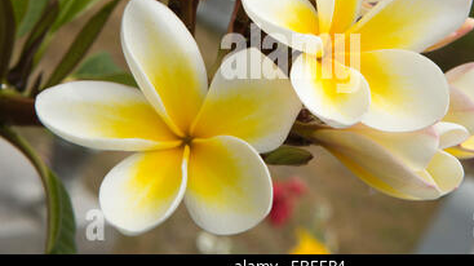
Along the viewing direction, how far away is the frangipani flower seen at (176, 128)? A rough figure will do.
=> 261 mm
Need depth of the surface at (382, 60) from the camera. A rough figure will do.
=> 259 mm
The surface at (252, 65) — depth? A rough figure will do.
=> 251 mm
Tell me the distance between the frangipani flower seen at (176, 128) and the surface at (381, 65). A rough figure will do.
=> 59 mm
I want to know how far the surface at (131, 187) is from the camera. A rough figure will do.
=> 251 mm
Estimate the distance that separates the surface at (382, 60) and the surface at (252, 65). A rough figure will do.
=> 36 mm
